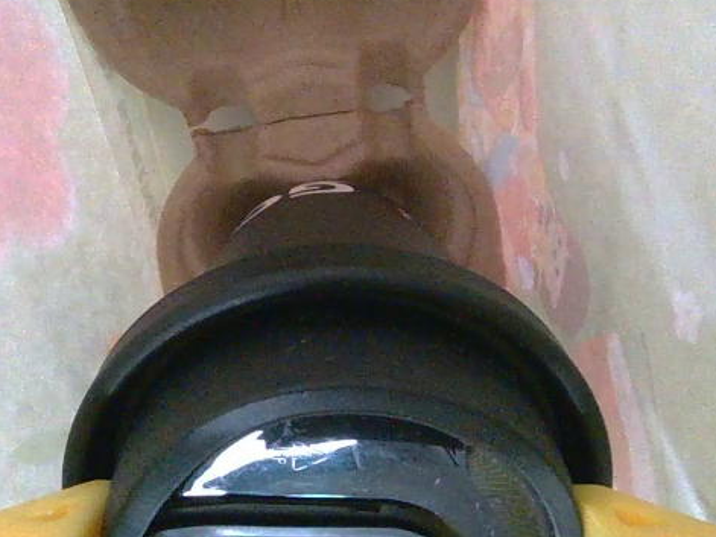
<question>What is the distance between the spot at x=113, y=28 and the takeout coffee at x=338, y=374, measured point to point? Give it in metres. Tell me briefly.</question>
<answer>Somewhere around 0.128 metres.</answer>
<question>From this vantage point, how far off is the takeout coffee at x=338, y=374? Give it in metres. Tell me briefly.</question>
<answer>Around 0.071 metres.</answer>
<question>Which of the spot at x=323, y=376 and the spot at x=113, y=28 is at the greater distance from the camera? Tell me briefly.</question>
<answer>Looks like the spot at x=113, y=28.</answer>
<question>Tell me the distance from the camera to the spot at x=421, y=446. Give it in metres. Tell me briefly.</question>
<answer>Roughly 0.073 metres from the viewpoint.</answer>
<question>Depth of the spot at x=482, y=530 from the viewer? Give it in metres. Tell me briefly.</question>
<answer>Depth: 0.077 metres.</answer>
